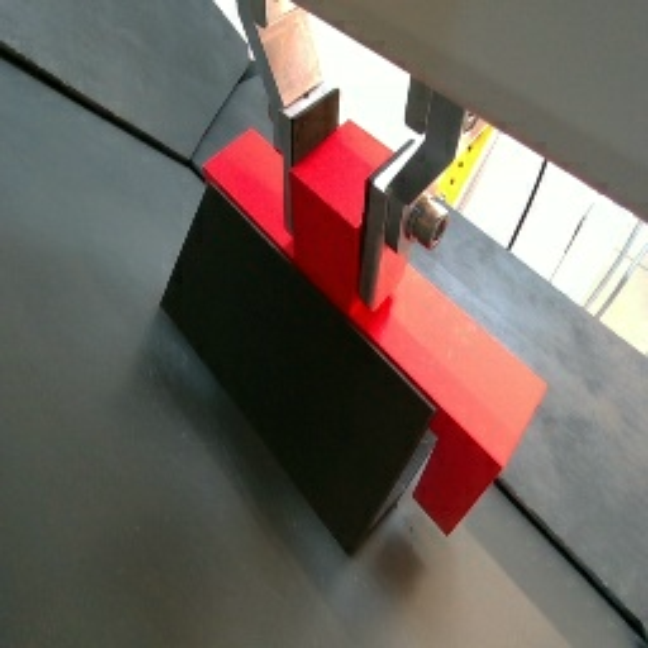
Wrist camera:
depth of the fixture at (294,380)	0.149 metres
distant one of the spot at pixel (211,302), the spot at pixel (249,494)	the spot at pixel (211,302)
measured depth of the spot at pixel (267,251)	0.157 metres
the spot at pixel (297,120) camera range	0.125 metres
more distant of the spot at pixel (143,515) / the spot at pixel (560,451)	the spot at pixel (560,451)
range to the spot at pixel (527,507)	0.313 metres
